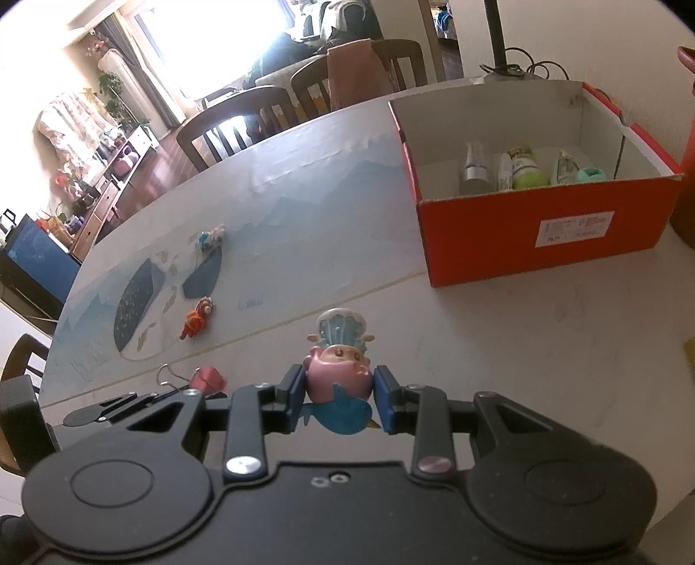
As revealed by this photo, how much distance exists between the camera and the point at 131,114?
10.191ft

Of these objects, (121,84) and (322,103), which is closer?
(322,103)

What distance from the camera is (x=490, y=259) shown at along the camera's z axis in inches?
10.13

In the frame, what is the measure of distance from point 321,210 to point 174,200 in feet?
1.279

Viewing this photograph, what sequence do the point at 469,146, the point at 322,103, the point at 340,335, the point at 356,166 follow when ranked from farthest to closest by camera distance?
the point at 322,103 > the point at 356,166 > the point at 469,146 > the point at 340,335

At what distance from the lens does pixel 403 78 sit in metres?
0.887

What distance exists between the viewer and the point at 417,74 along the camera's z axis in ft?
2.797

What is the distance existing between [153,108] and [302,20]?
93.62 inches

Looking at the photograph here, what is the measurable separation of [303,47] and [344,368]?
236.8cm

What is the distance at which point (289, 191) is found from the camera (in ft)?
1.519

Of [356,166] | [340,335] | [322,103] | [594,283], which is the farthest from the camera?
[322,103]

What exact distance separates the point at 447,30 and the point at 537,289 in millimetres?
3458

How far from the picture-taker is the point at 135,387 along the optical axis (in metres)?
0.354

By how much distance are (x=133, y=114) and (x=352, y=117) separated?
433.4 cm

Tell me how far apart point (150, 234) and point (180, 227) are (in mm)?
101

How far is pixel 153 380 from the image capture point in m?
0.349

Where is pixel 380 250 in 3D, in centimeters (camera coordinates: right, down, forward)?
(4.2, -5.0, 34.3)

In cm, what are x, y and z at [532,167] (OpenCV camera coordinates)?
(20.1, -13.6, 28.0)

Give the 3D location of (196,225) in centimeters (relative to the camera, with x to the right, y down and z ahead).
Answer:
(-24.5, -12.2, 50.5)

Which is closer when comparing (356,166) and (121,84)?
(356,166)

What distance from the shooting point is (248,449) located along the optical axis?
0.203ft

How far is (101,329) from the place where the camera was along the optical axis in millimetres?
455
